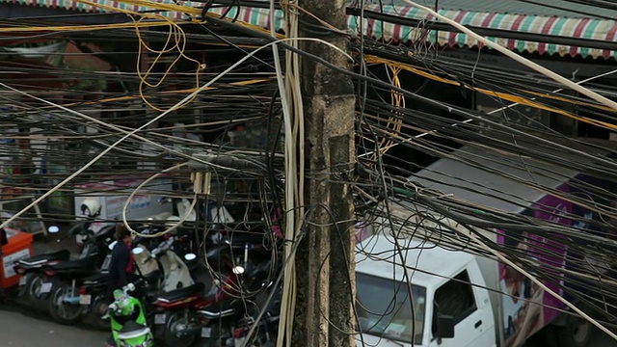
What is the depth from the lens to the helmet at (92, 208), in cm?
1150.0
